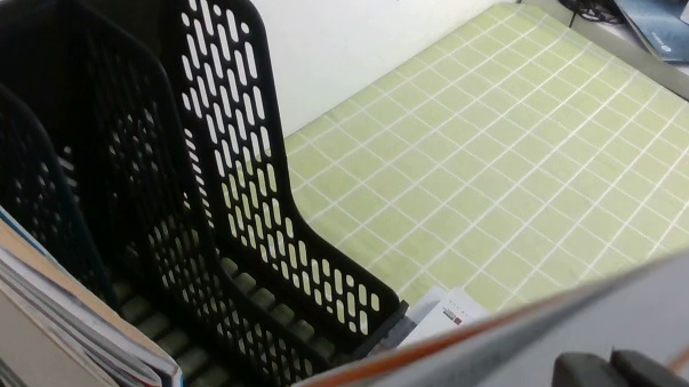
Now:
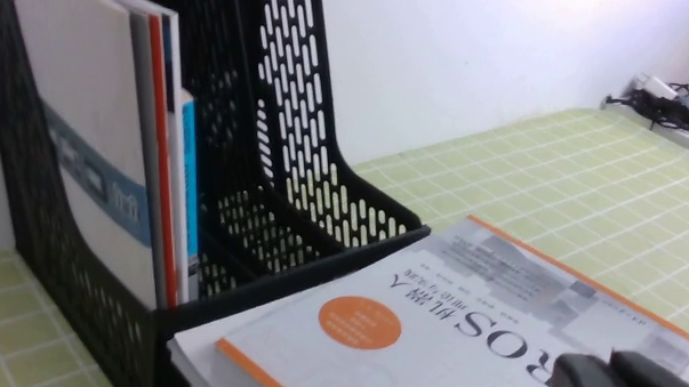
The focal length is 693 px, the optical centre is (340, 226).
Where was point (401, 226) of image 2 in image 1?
[373, 295]
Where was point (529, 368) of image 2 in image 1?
out of view
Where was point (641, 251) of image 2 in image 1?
[581, 213]
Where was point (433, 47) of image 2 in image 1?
[364, 3]
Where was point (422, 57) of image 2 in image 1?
[352, 18]
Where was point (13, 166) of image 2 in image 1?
out of view
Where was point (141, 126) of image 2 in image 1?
out of view
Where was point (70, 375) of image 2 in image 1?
out of view
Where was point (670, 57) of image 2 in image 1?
out of view
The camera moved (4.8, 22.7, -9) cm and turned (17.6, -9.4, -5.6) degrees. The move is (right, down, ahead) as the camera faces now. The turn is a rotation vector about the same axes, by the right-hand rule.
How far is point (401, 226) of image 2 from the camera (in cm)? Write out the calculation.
Same point in image 1: (373, 295)
Lens distortion: small
Without the rotation = (373, 295) rotated by (-17.6, 9.4, 5.6) degrees = (479, 538)
Disparity in y = 538 - 226 = 312 px
Pixels from centre = 538 - 226 = 312 px
Depth = (focal length * move down - pixels from centre * move ahead) / disparity = (693 * 22.7 - 312 * (-9)) / 312 = (15731.1 - (-2808)) / 312 = 18539.1 / 312 = 59.4 cm
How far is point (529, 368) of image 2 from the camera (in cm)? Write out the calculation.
Same point in image 1: out of view, so can't triangulate
Depth by eye ~ 42.6 cm
